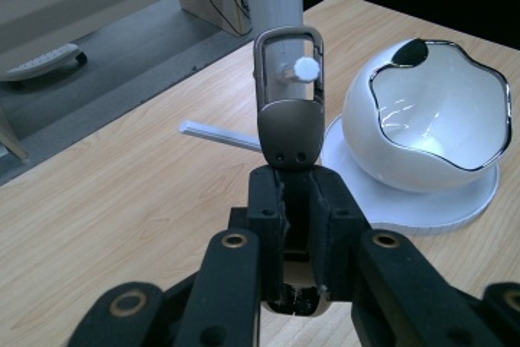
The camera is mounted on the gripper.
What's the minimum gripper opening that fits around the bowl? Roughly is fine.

14 centimetres

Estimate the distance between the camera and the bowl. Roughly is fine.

31 centimetres

